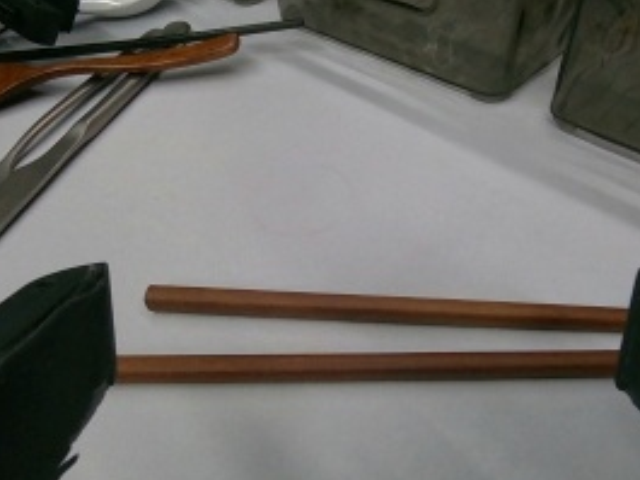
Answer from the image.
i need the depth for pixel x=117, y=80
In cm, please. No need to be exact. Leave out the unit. 27
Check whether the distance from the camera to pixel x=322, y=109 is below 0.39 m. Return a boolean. true
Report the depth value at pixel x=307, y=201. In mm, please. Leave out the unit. 199
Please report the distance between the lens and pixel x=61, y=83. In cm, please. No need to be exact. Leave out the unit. 28
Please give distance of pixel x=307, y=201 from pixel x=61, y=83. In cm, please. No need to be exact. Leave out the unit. 18
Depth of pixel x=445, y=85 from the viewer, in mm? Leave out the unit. 239
